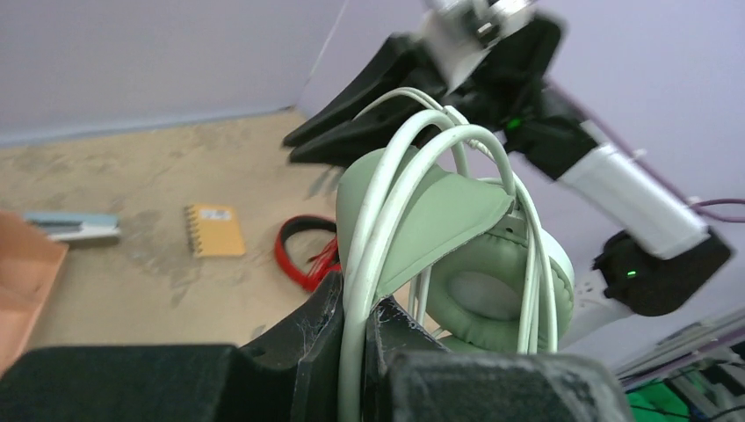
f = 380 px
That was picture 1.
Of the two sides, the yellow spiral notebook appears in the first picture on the left.
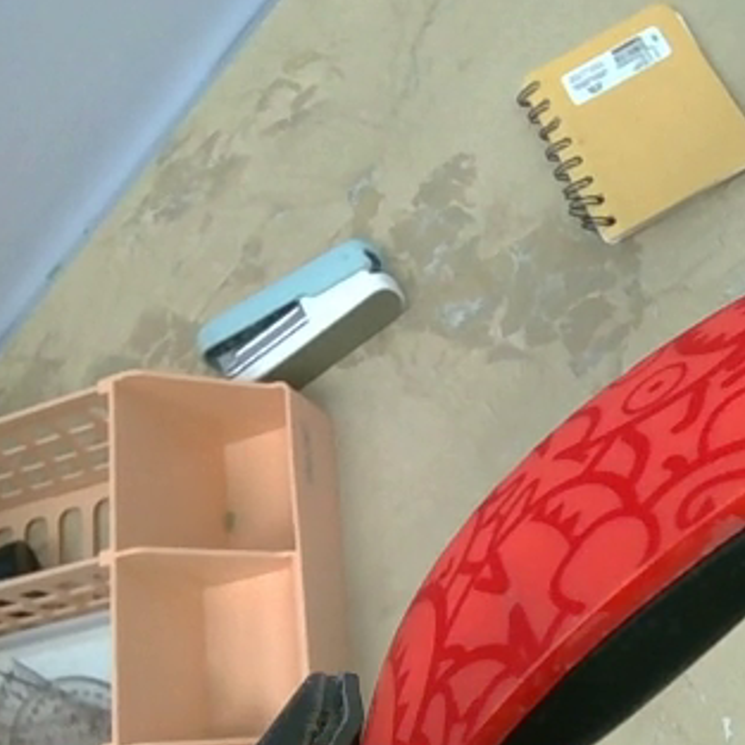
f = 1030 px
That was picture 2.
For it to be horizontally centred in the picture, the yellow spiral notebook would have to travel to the left.
